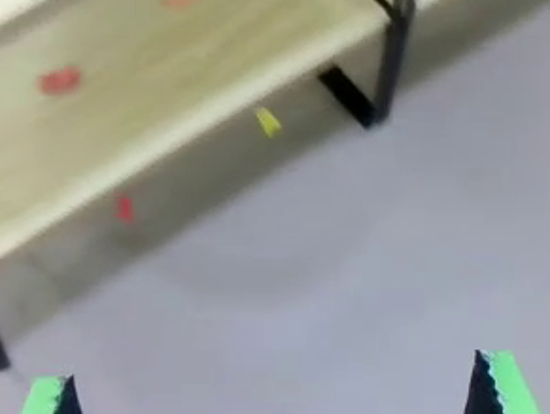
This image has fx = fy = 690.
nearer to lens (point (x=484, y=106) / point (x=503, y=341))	point (x=503, y=341)
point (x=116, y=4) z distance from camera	512 mm
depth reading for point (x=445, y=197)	615 mm
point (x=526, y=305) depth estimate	572 mm
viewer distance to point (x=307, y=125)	649 mm
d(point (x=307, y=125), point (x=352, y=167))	61 mm
